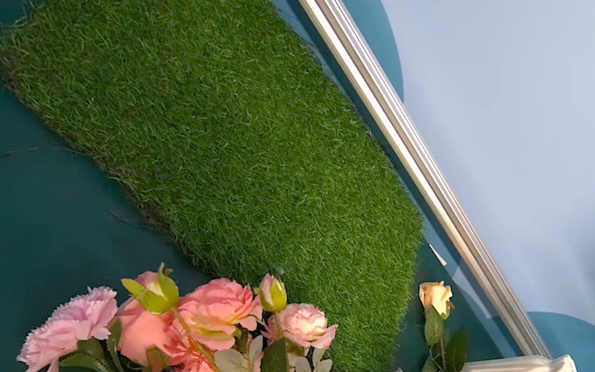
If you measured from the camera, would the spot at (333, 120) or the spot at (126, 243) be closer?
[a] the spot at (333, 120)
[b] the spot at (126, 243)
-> b
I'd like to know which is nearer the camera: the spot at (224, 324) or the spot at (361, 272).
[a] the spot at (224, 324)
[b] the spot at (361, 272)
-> a
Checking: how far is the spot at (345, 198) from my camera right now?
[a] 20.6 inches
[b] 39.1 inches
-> a
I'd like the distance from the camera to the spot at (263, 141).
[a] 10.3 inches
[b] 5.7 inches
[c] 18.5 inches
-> c
